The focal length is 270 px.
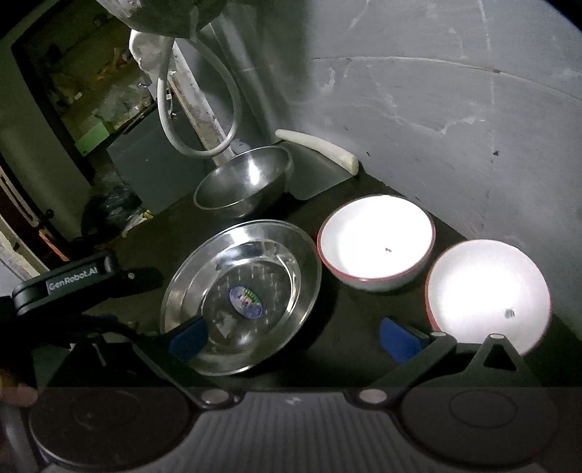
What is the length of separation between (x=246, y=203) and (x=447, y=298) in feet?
0.663

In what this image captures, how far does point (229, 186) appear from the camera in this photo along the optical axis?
0.340m

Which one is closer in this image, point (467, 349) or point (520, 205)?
point (467, 349)

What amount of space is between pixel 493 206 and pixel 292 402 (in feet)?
0.643

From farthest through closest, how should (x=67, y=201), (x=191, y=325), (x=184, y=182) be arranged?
1. (x=67, y=201)
2. (x=184, y=182)
3. (x=191, y=325)

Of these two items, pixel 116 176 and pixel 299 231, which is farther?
pixel 116 176

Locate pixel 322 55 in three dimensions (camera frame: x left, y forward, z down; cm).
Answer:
(-2.9, 23.4, -21.5)

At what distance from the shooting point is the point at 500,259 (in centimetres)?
14.6

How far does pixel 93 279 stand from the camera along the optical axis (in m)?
0.134

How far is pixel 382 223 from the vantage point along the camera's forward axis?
8.57 inches

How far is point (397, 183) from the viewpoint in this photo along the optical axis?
0.270m

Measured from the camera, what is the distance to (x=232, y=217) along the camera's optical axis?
282 mm

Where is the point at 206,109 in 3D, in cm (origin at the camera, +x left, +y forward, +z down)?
(22.7, 59.1, -36.8)

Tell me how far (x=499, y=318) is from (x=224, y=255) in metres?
0.254

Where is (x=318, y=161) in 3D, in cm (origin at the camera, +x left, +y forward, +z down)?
(-3.3, 36.2, -12.9)

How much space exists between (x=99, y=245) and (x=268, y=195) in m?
1.656

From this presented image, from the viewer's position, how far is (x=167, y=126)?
0.463 m

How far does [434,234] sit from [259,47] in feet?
1.294

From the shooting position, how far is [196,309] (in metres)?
0.252

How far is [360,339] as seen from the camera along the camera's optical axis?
0.606ft

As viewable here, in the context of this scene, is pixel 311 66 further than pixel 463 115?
Yes

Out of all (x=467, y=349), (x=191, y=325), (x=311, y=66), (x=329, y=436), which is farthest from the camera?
(x=311, y=66)

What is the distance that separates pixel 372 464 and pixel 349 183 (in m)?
0.307
